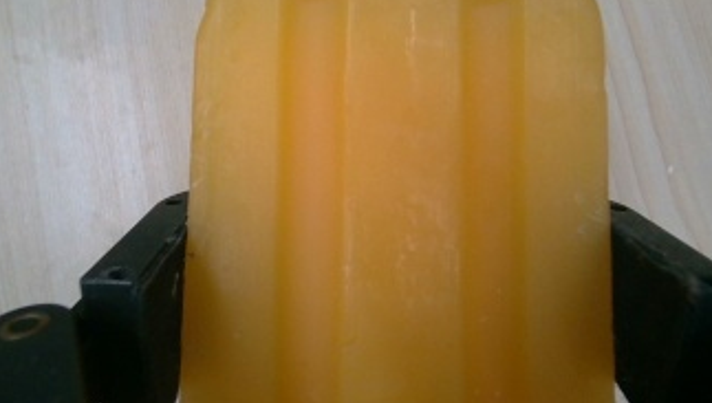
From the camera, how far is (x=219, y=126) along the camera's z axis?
0.245 feet

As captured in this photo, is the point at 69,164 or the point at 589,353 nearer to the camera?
the point at 589,353

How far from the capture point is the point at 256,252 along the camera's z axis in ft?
0.245

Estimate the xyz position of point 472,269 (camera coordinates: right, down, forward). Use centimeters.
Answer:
(1.8, 1.1, 7.6)

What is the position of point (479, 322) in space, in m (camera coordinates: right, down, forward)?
(0.019, 0.019, 0.076)

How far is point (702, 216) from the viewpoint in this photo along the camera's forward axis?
217 millimetres

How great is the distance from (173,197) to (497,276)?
59 mm

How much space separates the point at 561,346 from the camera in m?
0.077

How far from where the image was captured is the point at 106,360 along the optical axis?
65 mm

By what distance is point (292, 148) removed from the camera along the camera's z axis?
75mm

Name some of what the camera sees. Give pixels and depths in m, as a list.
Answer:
- orange block (391, 214): 0.074 m

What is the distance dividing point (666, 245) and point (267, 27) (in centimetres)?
7.0

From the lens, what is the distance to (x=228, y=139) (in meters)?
0.075

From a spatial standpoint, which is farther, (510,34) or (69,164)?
(69,164)

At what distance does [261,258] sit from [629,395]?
6.2cm

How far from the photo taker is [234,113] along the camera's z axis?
0.075m
